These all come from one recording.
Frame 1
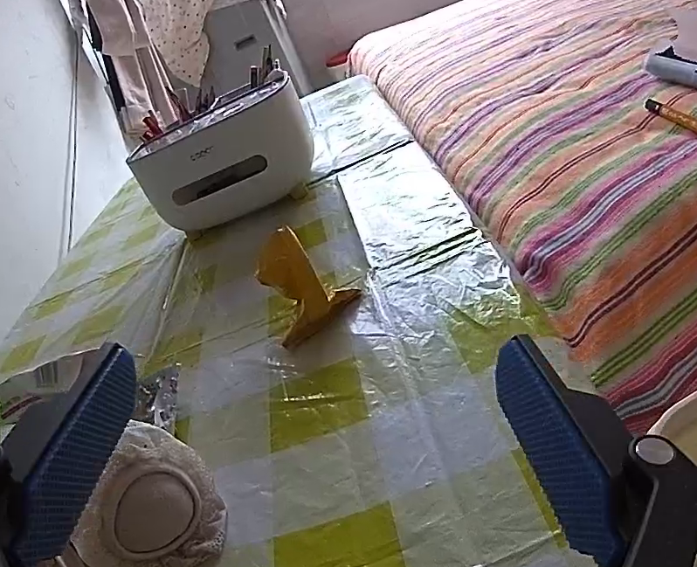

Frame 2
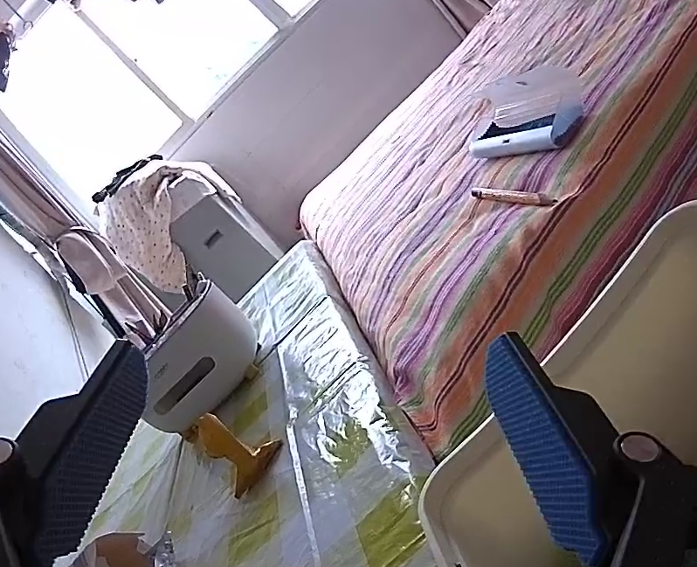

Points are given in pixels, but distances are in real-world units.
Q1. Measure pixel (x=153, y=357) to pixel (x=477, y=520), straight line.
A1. 510 mm.

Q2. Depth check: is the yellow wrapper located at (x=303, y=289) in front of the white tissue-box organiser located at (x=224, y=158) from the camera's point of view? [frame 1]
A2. Yes.

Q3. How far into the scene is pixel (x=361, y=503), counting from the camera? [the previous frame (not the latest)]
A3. 233 mm.

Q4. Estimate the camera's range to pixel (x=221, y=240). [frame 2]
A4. 2327 mm.

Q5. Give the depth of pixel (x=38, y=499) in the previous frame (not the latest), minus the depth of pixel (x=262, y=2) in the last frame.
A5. -2624 mm.

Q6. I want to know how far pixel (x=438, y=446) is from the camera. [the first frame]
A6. 244 mm.

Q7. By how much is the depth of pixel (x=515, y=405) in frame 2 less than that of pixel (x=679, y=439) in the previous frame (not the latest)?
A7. 79 mm.

